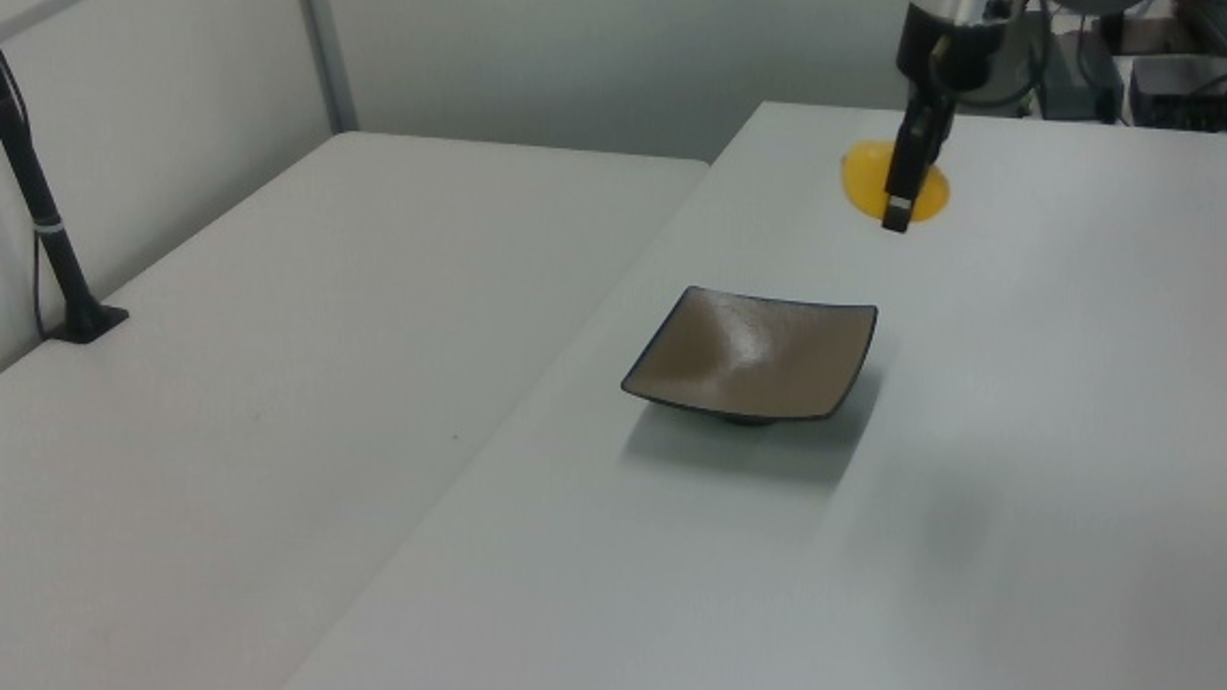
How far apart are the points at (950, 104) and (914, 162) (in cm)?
7.5
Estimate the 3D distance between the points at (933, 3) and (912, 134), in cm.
9.4
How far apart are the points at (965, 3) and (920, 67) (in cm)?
6.2
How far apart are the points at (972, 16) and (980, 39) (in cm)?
2.6
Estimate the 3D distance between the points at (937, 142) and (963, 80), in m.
0.06
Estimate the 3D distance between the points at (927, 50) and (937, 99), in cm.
3.8
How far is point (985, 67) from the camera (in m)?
0.99
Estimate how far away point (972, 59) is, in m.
0.97
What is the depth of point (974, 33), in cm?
97.0
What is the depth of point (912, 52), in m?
0.99
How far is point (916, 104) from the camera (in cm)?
100.1
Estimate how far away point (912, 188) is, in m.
1.02
